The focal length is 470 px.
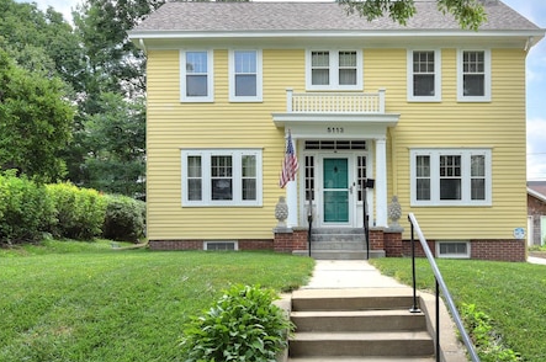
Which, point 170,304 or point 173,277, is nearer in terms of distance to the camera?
point 170,304

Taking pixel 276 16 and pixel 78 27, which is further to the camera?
pixel 78 27

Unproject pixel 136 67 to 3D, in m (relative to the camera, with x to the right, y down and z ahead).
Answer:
(-8.61, -7.26, 30.99)

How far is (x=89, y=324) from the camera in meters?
5.06

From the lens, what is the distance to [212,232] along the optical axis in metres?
13.4

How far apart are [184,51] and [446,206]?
28.3 feet

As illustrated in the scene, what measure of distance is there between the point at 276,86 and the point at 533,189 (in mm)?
27844

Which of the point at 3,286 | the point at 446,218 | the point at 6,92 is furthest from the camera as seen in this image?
the point at 6,92

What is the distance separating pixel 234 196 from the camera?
43.9 ft

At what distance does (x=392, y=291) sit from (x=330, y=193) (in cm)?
734

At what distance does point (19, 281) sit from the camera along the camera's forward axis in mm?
6541

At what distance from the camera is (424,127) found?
512 inches

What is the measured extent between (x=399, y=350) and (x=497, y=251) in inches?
380

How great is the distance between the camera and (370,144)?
13.0m

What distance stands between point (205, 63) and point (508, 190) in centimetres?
931

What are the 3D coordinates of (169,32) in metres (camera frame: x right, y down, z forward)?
(-2.82, -4.09, 13.31)

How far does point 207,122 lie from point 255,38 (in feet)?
8.87

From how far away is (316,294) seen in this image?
18.8 ft

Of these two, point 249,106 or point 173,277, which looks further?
point 249,106

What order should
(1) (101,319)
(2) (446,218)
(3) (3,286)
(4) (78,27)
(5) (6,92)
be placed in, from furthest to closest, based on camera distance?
1. (4) (78,27)
2. (5) (6,92)
3. (2) (446,218)
4. (3) (3,286)
5. (1) (101,319)

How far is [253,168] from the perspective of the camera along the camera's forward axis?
1340 cm

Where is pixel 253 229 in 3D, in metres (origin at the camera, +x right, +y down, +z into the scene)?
(-0.52, 1.35, 13.28)

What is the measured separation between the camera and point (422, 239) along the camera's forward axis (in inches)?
184
